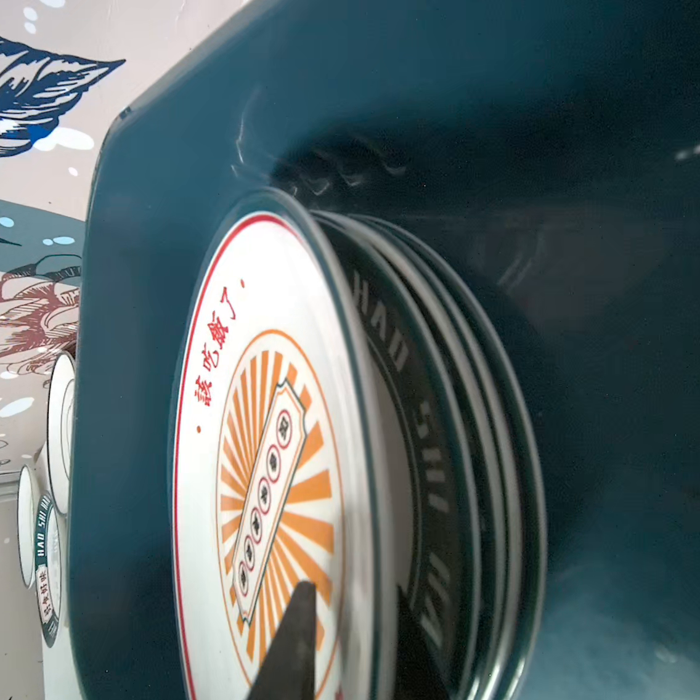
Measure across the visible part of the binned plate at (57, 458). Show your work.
True span ≈ 17.6 cm
Edges: (57, 508), (63, 353)
Span in the image = √((63 - 57)² + (508 - 353)²) = 155 px
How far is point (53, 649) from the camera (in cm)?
58.6
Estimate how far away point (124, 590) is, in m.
0.23
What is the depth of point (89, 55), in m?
0.26
